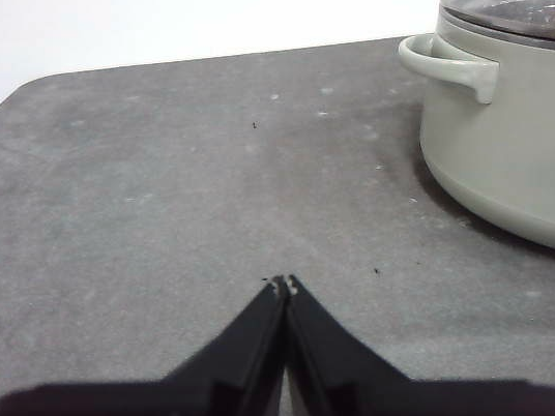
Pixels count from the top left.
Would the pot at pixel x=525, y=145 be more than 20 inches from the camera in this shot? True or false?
False.
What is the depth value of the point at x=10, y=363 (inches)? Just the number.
10.8
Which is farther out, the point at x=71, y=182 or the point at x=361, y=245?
point at x=71, y=182
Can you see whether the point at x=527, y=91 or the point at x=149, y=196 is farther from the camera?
point at x=149, y=196
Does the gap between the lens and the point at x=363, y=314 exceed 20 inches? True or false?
False.
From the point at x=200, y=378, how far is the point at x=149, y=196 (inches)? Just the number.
13.7
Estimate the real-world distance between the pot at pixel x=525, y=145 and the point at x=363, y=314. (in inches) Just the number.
5.2
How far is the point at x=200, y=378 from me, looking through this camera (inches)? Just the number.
3.2
